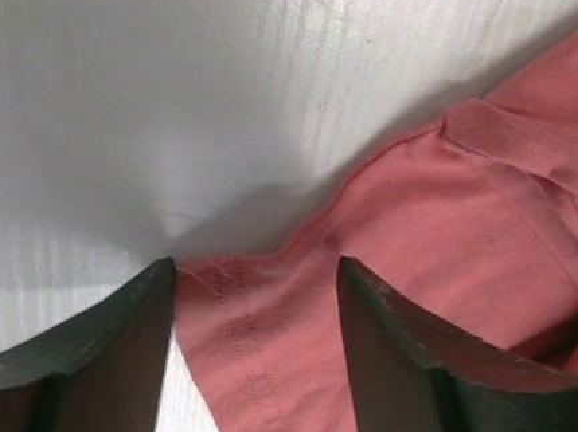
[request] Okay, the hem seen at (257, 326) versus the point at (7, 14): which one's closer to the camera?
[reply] It's the point at (7, 14).
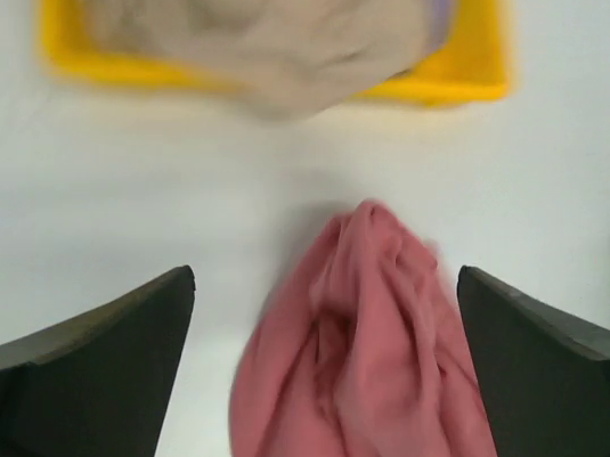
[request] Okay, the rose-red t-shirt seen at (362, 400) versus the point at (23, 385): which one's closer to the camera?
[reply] It's the point at (23, 385).
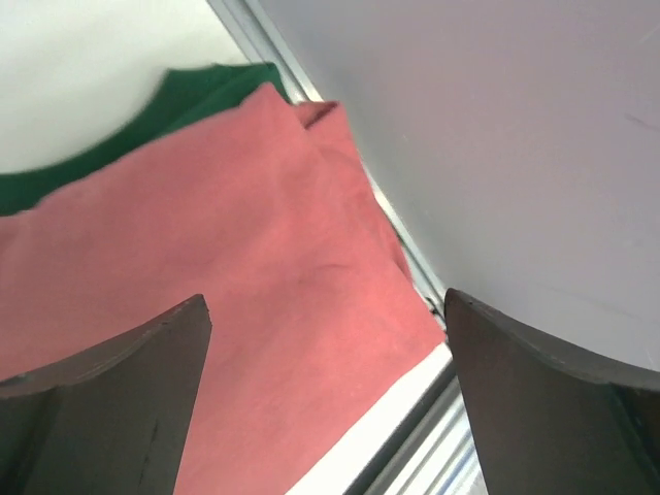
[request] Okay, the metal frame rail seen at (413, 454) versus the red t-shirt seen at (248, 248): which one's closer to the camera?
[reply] It's the red t-shirt.
